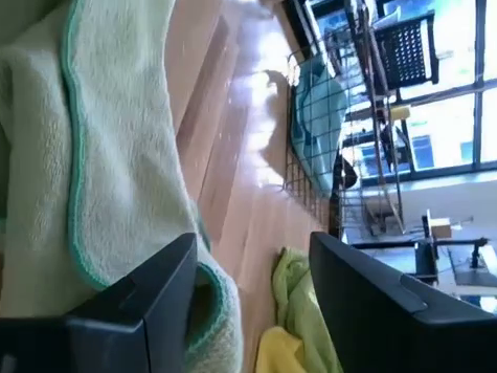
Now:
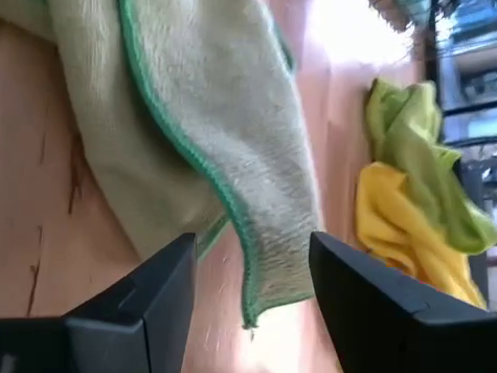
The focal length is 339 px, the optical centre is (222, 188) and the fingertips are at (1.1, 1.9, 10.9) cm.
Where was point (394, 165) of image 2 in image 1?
[294, 330]
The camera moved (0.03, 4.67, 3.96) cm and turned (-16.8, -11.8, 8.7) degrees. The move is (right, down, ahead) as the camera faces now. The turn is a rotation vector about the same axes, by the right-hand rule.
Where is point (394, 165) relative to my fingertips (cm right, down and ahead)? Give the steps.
Match in image 1: (294, 330)
Lens distortion: small
Corrected for the turn = (294, 330) rotated by (16.8, 11.8, -8.7) degrees = (377, 212)
Disparity in y = 212 − 165 = 47 px
Pixels from centre = 212 − 188 = 24 px
Depth = (focal length × move down − pixels from centre × move ahead) ÷ disparity = (339 × 4.67 − 24 × 3.96) ÷ 47 = (1583.13 − 95.04) ÷ 47 = 1488.09 ÷ 47 = 31.7 cm
Right of the camera = (x − centre x) × depth ÷ focal length = (394 − 222) × 31.7 ÷ 339 = 16.1 cm
Down from the camera = (y − centre y) × depth ÷ focal length = (165 − 188) × 31.7 ÷ 339 = -2.2 cm
Offset = (right, down, depth) − fingertips = (16.1, -2.2, 31.7) − (1.1, 1.9, 10.9) = (15.0, -4.1, 20.8) cm
Would closing now pinch that exact spot? no
